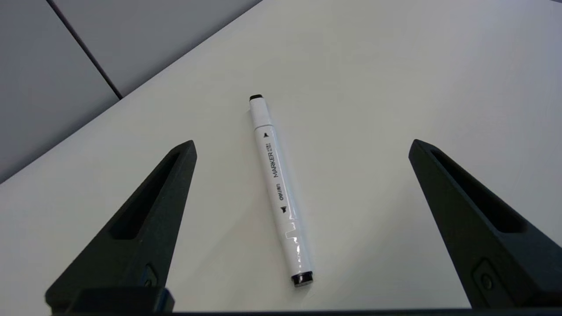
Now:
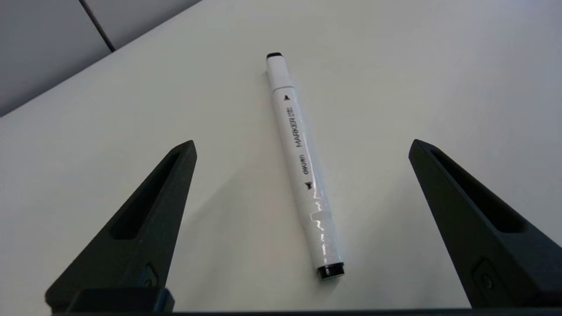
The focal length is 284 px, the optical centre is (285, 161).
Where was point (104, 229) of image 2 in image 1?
on the gripper
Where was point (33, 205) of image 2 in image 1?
[59, 235]
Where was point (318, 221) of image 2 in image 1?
[294, 238]
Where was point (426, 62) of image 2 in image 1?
[387, 96]
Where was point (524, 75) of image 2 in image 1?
[468, 103]
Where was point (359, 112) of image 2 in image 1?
[329, 143]
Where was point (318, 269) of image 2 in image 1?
[292, 277]
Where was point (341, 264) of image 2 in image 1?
[310, 272]
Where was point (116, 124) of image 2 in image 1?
[125, 163]
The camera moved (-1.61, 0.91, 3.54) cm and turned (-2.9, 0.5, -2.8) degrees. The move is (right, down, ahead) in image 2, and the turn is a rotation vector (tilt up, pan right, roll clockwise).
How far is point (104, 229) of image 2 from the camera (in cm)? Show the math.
Same point in image 1: it moves with the camera, so can't triangulate
Depth: about 7.4 cm
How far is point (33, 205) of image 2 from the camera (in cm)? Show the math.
Same point in image 1: (59, 235)
Lens distortion: small
Without the rotation = (59, 235) rotated by (2.9, -0.5, 2.8) degrees = (54, 209)
Shift in x = 54 - 33 = 21 px
Pixels from centre = 54 - 285 = -231 px
Depth = (focal length * move right - pixels from centre * move ahead) / shift = (284 * (-1.61) - (-231) * 3.54) / 21 = (-457.24 - (-817.74)) / 21 = 360.5 / 21 = 17.2 cm
